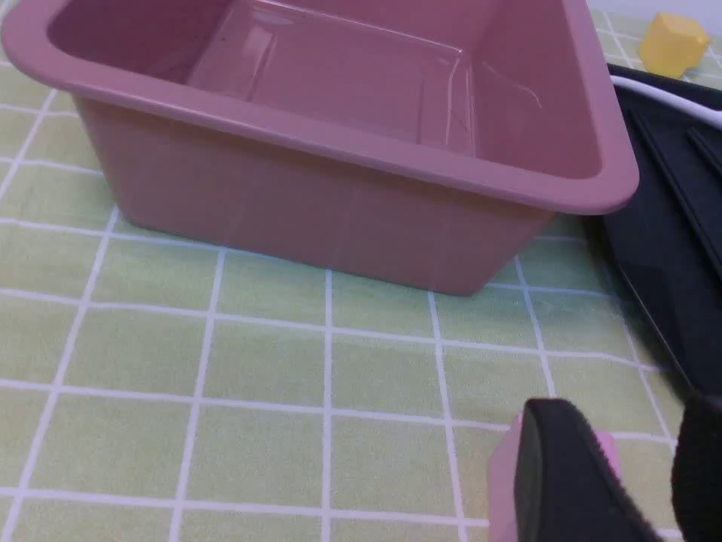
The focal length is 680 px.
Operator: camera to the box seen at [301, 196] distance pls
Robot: 257 millimetres
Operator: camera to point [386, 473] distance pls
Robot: 239 millimetres
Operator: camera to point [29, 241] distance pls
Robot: 278 millimetres
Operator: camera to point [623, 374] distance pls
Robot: 299 millimetres
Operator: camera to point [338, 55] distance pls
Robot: 440 millimetres
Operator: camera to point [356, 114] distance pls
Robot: 397 millimetres
